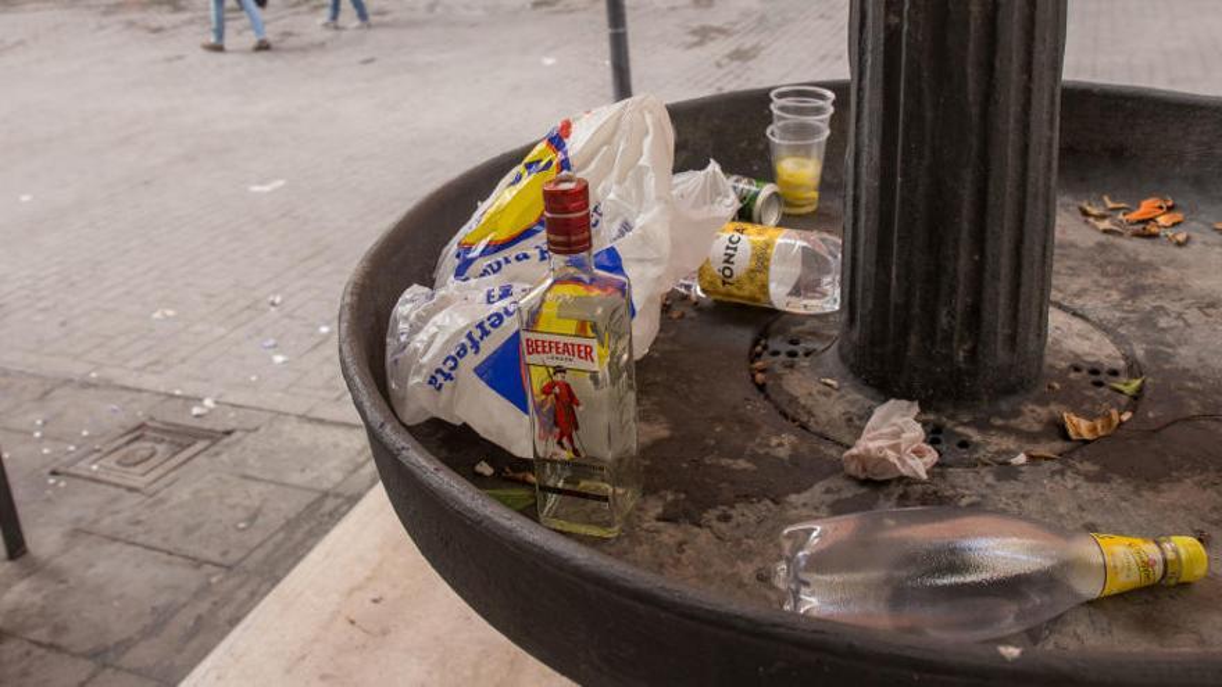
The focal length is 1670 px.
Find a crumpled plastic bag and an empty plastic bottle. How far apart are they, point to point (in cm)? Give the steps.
Crumpled plastic bag: pixel (514, 257), depth: about 139.1 cm
Empty plastic bottle: pixel (965, 571), depth: about 115.7 cm
Gap across the image: about 40.0 cm
Depth gap = 139.1 - 115.7 = 23.4 cm
Distance = sqrt(gap across the image^2 + depth gap^2) = sqrt(40.0^2 + 23.4^2) = 46.3 cm
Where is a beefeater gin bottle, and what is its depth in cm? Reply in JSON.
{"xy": [579, 376], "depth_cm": 117.9}
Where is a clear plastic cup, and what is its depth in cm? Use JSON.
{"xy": [799, 163], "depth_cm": 175.2}
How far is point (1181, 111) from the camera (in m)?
1.681
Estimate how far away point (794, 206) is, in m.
1.765
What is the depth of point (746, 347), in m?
1.491
